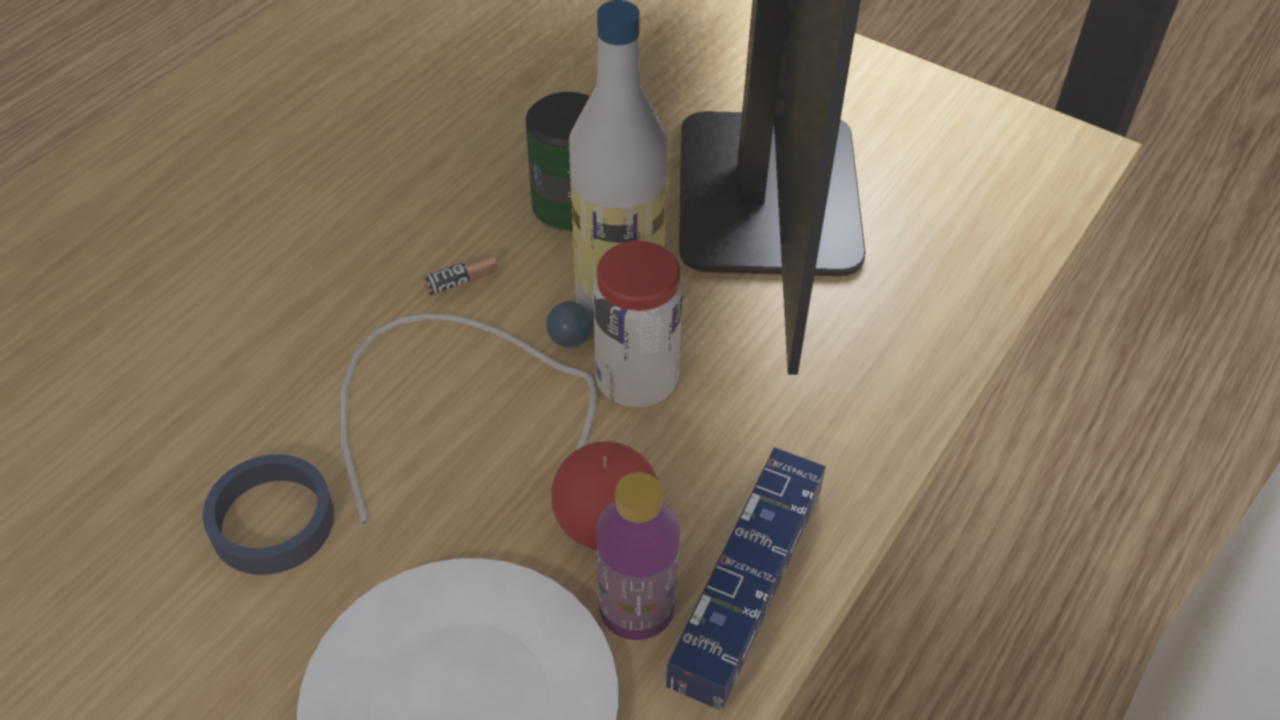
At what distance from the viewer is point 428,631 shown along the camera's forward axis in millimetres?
903

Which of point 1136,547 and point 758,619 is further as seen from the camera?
point 1136,547

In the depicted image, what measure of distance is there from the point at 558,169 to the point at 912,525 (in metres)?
0.984

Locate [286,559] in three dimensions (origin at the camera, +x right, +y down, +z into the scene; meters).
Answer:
(-0.260, 0.147, 0.929)

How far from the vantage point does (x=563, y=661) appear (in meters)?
0.884

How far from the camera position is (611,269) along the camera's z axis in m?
0.958

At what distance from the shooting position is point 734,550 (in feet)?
2.990

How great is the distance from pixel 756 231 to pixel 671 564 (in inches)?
16.32

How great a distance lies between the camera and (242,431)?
1021 millimetres

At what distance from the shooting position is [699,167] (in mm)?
1218

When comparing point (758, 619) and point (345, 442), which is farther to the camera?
point (345, 442)

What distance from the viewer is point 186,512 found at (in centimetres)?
97.1

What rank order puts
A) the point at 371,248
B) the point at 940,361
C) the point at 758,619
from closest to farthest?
the point at 758,619 < the point at 940,361 < the point at 371,248

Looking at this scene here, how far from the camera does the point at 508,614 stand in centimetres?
90.8

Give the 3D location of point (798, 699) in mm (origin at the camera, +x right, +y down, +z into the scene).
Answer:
(212, 454, 1690)

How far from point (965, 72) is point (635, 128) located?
1.811 metres

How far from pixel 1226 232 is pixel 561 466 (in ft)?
5.821
